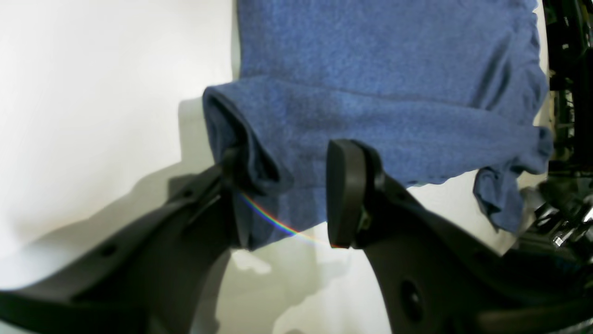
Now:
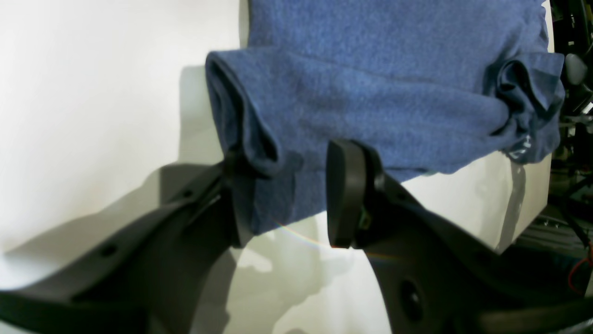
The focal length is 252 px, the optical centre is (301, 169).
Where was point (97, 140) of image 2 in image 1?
[105, 167]
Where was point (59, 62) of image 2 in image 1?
[72, 102]
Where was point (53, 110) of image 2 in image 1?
[67, 143]
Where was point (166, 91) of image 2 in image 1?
[165, 121]
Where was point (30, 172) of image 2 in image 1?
[48, 198]
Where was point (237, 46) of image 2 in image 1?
[229, 76]
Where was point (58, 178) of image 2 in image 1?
[71, 203]
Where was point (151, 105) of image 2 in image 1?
[152, 134]
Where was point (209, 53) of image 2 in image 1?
[206, 88]
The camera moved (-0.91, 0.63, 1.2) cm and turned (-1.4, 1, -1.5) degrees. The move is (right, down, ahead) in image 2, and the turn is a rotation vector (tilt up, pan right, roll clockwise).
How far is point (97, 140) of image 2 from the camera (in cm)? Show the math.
Match in image 1: (105, 167)
Lens distortion: small
Without the rotation = (105, 167) rotated by (1.4, -1, 1.5) degrees = (98, 156)
Shift in y = 156 - 140 = 16 px
Pixels from centre = 156 - 169 = -13 px
Depth = (focal length * move down - pixels from centre * move ahead) / shift = (252 * 0.63 - (-13) * 1.2) / 16 = (158.76 - (-15.6)) / 16 = 174.36 / 16 = 10.9 cm
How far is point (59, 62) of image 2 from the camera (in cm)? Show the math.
Match in image 1: (72, 102)
Lens distortion: small
Without the rotation = (72, 102) rotated by (1.4, -1, 1.5) degrees = (64, 88)
Shift in y = 88 - 62 = 26 px
Pixels from centre = 88 - 169 = -81 px
Depth = (focal length * move down - pixels from centre * move ahead) / shift = (252 * 0.63 - (-81) * 1.2) / 26 = (158.76 - (-97.2)) / 26 = 255.96 / 26 = 9.8 cm
